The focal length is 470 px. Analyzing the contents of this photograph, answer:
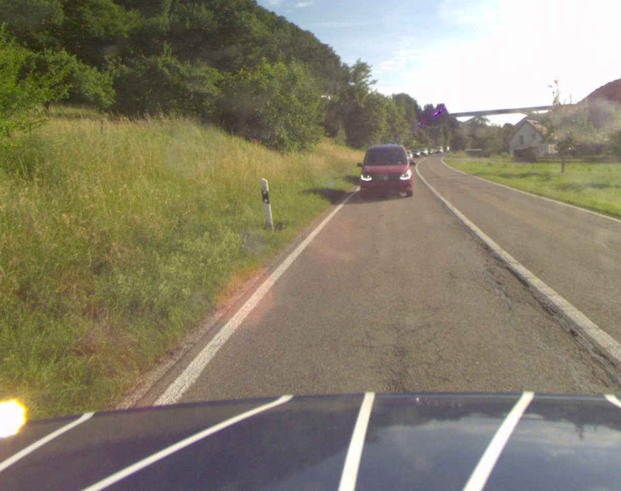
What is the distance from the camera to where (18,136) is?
10013mm

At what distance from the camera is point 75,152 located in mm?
11341

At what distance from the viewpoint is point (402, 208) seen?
1293 centimetres

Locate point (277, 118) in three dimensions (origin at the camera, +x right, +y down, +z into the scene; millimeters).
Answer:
(-1776, -7306, 26712)

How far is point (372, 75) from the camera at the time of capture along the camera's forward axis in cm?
6562

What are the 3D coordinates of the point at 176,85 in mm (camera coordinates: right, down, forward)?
(-11739, -14306, 41894)

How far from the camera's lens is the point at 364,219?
1158 centimetres

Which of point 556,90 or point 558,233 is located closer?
point 558,233

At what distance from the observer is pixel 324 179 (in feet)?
75.1

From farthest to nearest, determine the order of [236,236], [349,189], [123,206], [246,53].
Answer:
[246,53] > [349,189] > [123,206] > [236,236]

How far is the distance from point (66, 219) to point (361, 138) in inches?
2501

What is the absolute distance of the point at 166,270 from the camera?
6.56m

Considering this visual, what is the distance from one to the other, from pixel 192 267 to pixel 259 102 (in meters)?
22.3

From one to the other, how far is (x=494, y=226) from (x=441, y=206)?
386 cm

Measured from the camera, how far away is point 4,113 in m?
9.09

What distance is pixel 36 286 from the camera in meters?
5.15

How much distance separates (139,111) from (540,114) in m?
36.9

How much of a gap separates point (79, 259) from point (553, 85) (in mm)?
34668

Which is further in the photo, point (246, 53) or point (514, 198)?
point (246, 53)

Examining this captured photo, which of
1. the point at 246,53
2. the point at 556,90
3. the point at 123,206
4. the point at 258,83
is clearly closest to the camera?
the point at 123,206

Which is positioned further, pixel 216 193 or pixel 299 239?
pixel 216 193

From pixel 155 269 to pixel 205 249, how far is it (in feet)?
4.68

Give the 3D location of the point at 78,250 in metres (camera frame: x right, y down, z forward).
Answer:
(-2.64, 0.01, 5.96)
